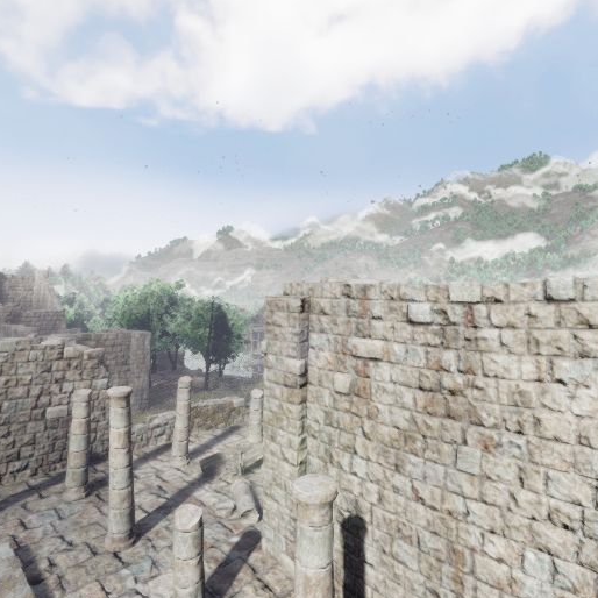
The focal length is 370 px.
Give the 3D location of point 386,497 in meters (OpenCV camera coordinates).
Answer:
(1.76, 3.94, 7.60)

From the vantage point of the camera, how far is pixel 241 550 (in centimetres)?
997

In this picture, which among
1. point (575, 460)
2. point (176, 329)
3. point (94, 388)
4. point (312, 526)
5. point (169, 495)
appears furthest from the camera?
point (176, 329)

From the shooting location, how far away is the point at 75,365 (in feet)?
48.2

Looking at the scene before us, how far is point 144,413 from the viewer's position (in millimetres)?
27557

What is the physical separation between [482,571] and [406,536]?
1.37 m

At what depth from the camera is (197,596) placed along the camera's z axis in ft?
24.8

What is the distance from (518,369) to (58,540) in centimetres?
1194

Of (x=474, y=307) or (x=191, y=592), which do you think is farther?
(x=191, y=592)

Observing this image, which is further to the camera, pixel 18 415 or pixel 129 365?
pixel 129 365

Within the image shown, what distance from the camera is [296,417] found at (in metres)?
8.94

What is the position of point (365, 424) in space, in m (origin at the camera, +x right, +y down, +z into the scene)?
(1.42, 2.63, 7.96)

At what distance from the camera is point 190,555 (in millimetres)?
7479

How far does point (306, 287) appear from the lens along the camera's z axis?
9139mm

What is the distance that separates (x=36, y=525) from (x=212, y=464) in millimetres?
5348

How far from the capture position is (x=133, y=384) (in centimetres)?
2789

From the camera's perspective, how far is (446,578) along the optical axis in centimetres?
677

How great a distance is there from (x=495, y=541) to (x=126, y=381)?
26.9m

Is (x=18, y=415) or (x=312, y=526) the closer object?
(x=312, y=526)

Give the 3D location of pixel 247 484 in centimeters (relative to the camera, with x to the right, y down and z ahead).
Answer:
(-169, 616, 1281)

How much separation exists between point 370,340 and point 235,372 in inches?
2360

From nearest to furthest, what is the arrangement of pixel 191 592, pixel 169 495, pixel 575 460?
pixel 575 460, pixel 191 592, pixel 169 495

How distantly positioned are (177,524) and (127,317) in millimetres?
33173
